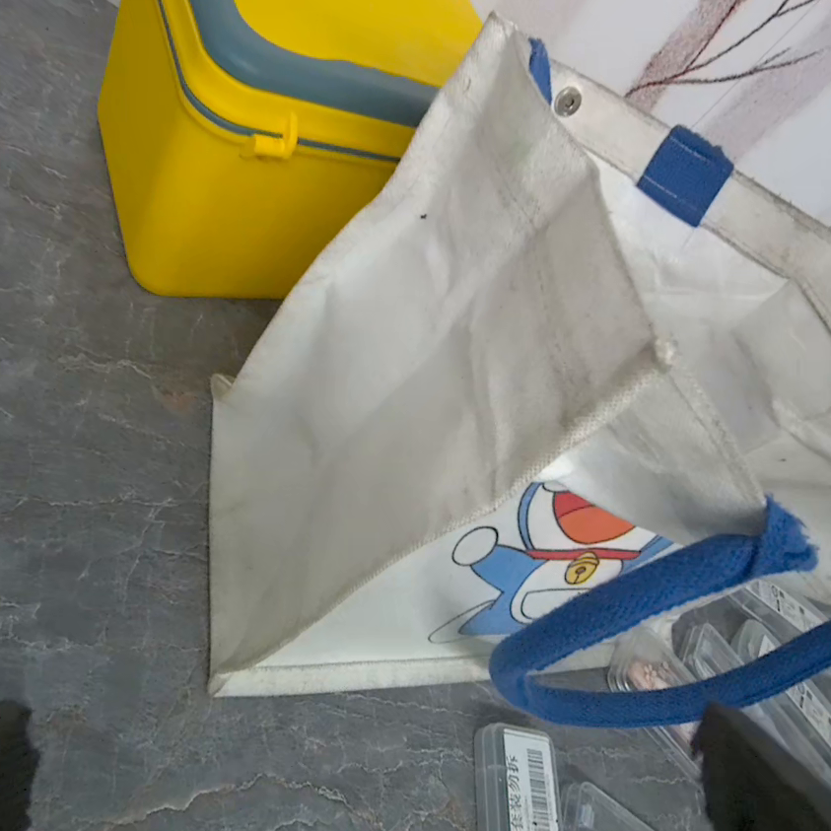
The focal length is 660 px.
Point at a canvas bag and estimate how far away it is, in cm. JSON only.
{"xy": [588, 397], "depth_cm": 15.7}
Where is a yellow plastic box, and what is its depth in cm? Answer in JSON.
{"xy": [292, 39], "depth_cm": 28.6}
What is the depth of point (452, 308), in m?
0.228
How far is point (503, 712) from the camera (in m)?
0.353
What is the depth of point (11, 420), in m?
0.295
